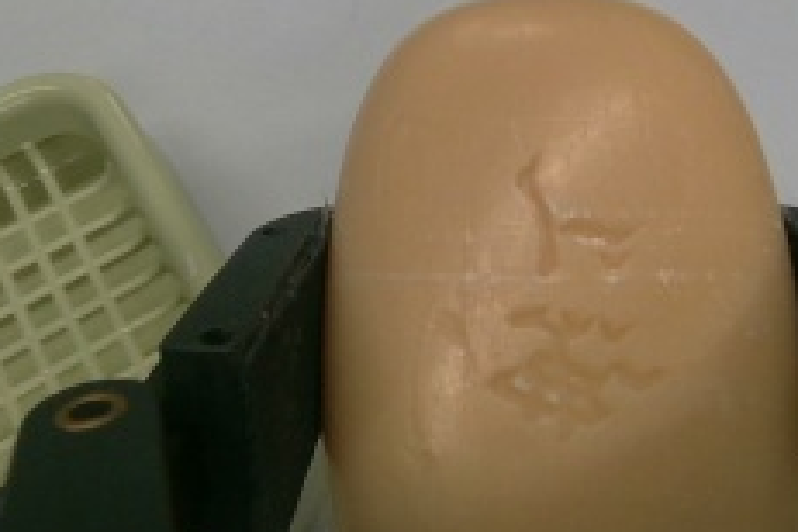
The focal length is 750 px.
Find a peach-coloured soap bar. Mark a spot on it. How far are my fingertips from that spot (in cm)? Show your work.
Where the fingertips would meet: pixel (537, 267), depth ≈ 11.4 cm
Peach-coloured soap bar: pixel (568, 426), depth ≈ 7.1 cm
Forward = object depth − fingertip depth = 7.1 − 11.4 = -4.3 cm
Right of the fingertips ≈ -0.1 cm
Down from the fingertips ≈ 1.2 cm
Distance = √(forward² + right² + down²) = √((-4.3)² + (-0.1)² + 1.2²) = 4.5 cm
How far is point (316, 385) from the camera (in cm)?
8.4
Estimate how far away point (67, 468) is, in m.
0.059
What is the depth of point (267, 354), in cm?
7.0
